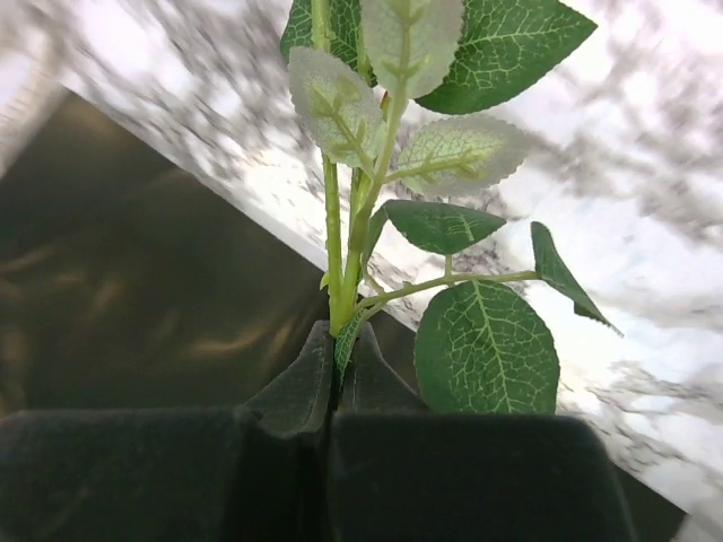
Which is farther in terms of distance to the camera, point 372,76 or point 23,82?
point 23,82

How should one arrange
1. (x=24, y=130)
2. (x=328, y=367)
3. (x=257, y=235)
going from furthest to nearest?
(x=24, y=130), (x=257, y=235), (x=328, y=367)

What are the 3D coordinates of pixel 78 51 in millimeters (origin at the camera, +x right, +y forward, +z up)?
(-214, 327, 166)

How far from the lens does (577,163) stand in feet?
1.011

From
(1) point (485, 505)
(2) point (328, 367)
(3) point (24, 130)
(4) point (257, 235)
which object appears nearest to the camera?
(1) point (485, 505)

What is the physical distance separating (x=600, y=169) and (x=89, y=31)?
386 mm

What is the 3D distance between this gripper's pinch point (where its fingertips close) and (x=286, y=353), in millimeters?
170

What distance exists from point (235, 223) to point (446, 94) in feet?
0.742

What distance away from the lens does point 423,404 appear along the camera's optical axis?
8.3cm

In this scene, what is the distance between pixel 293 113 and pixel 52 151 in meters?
0.167

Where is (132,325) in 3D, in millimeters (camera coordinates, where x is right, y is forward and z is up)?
(-161, 307, -36)

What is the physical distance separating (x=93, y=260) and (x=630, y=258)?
373 mm

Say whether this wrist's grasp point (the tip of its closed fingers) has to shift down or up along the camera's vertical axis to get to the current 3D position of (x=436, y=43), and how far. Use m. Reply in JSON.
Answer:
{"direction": "up", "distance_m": 0.069}

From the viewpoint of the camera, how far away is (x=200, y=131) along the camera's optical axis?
0.322 m

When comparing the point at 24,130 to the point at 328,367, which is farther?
the point at 24,130

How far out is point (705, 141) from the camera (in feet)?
0.997

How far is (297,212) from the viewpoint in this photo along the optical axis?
12.52 inches

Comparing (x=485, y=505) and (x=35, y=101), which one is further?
(x=35, y=101)

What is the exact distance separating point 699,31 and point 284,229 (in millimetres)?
322

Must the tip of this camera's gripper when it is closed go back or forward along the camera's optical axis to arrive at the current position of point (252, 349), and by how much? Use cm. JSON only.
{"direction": "forward", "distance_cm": 15.8}

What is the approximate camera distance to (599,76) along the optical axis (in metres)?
0.308

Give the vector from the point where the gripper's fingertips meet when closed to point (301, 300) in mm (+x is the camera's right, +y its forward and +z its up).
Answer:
(-38, 156, 1)

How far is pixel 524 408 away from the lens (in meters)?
0.110

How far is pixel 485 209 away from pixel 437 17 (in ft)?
0.754

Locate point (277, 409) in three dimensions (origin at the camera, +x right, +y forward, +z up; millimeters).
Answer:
(-15, 77, -24)

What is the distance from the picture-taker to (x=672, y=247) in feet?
0.998

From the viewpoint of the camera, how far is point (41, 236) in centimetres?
30.0
